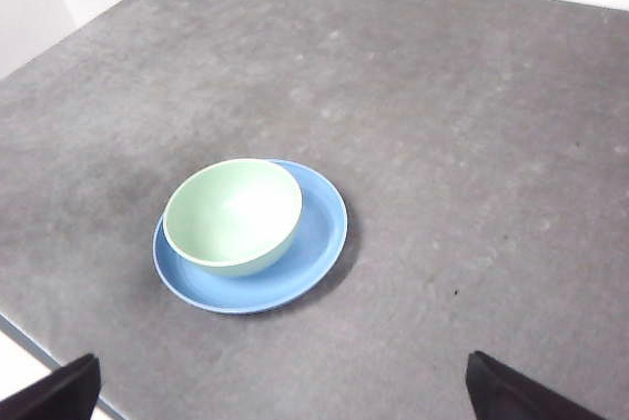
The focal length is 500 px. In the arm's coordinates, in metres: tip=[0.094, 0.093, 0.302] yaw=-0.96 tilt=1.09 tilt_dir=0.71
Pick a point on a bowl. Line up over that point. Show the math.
Bowl: at (233, 216)
Spot straight below the gripper: below the picture
Offset right in the picture ≈ -0.103 m
Offset up in the picture ≈ 0.320 m
Picture right, in the arm's axes = (cos(yaw), sin(yaw)) = (cos(-0.96), sin(-0.96)) = (0.574, -0.819)
Picture up, in the arm's axes = (-sin(yaw), cos(yaw)) = (0.819, 0.574)
Move = offset right × picture right + offset up × picture up = -0.103 × (0.574, -0.819) + 0.320 × (0.819, 0.574) = (0.203, 0.268) m
New position = tip + move = (0.094, 0.093) + (0.203, 0.268) = (0.297, 0.361) m
Distance to move = √(0.203² + 0.268²) = 0.336 m
Already lined up (within 0.02 m)? 0.336 ≥ 0.02, so no
